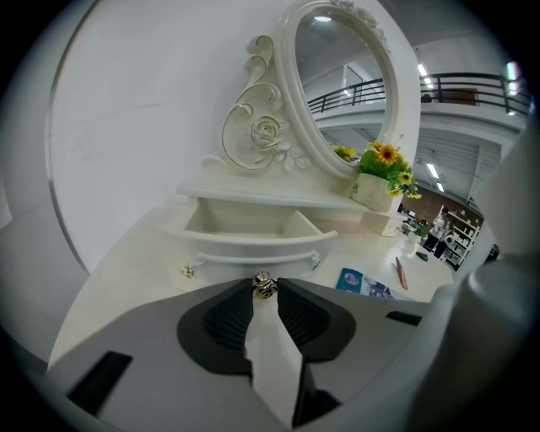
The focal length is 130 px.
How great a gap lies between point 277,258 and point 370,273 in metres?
0.20

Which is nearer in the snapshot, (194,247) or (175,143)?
(194,247)

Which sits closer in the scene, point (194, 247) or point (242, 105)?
point (194, 247)

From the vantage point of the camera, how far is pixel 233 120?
0.21 meters

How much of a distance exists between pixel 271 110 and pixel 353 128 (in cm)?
420.5

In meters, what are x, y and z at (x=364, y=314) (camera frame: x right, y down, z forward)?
(0.046, 0.048, 0.043)

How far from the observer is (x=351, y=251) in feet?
0.79

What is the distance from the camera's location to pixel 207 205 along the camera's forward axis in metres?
0.16

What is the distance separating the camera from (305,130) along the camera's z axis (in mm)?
242

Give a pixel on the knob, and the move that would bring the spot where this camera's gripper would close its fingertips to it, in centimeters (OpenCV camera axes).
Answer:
(265, 284), offset (-1.0, 0.8, -0.6)

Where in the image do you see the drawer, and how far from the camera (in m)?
(251, 244), 0.100 m

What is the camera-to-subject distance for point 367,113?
2.22m

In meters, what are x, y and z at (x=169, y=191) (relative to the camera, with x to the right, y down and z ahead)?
(-0.260, -0.064, 0.286)

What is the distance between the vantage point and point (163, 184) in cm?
28.0

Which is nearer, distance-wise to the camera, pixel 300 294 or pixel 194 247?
pixel 300 294

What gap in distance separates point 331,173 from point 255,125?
228mm

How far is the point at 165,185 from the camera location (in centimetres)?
28.1

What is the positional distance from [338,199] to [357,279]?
6.54 inches

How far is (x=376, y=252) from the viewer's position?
25.0 cm
